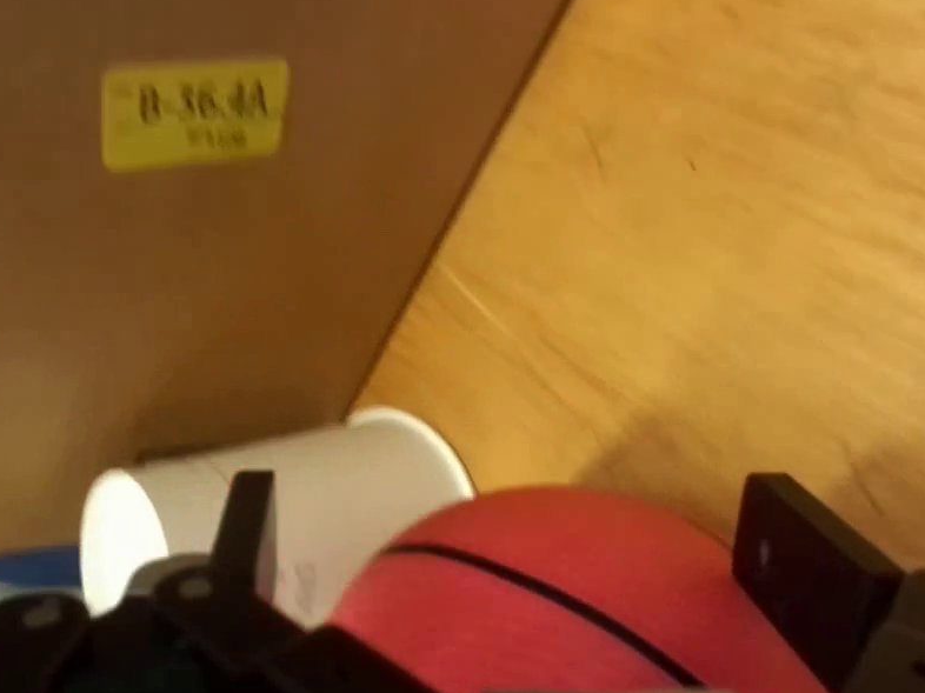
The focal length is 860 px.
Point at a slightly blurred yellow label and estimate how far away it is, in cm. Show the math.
Pixel: (195, 117)
Endpoints: (100, 120), (285, 109)
Size in pixels = √((285 − 100)² + (120 − 109)²) = 185 px
Real size ≈ 4.8 cm
Depth = focal length × real size / size in pixels = 860 × 4.8 / 185 = 22.3 cm
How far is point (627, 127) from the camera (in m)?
0.24
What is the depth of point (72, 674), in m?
0.10
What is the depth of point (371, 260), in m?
0.28
